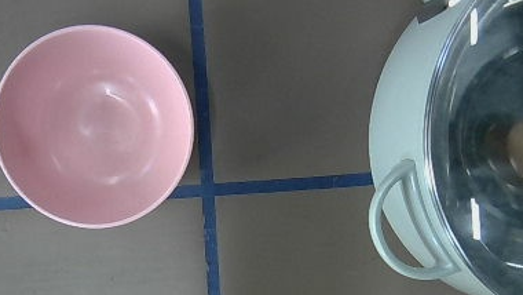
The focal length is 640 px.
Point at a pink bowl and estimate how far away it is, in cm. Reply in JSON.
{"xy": [92, 110], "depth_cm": 46.8}
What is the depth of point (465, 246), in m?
0.368
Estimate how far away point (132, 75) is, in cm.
45.2
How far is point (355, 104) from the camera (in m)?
0.484
